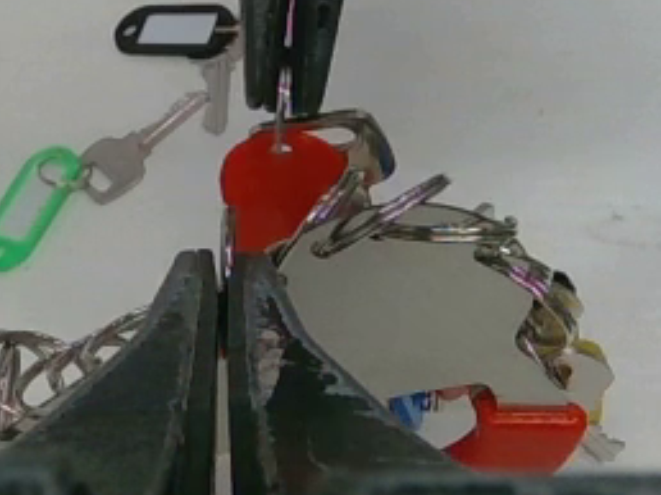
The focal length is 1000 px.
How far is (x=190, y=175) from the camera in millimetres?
315

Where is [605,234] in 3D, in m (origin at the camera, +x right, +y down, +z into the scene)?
(0.073, -0.004, 0.274)

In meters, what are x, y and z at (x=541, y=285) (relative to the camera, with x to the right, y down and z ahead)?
(0.030, 0.005, 0.150)

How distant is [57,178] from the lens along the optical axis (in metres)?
0.33

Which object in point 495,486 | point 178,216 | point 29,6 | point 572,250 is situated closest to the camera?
point 495,486

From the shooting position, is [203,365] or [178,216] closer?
[203,365]

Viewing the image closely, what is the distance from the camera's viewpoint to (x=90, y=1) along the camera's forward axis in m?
0.38

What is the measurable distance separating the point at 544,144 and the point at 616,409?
0.08 metres

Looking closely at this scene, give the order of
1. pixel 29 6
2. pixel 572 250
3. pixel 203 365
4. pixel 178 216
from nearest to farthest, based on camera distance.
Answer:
pixel 203 365 < pixel 572 250 < pixel 178 216 < pixel 29 6

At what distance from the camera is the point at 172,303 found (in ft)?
0.39

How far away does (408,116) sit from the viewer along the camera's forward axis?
31.0 cm

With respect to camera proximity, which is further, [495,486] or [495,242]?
[495,242]

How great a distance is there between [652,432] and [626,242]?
0.171ft

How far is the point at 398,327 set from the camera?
0.15 meters

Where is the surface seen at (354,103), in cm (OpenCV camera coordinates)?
(0.7, -4.6, 31.7)

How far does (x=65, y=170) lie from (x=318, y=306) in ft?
0.66

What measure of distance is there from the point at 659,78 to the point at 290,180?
0.583 ft

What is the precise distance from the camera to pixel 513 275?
0.487 feet

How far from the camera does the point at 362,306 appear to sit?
0.15 meters

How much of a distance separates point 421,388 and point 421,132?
161 mm

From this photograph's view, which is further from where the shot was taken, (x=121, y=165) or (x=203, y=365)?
(x=121, y=165)

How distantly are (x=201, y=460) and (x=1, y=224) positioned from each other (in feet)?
0.85

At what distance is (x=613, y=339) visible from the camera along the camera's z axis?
258 mm
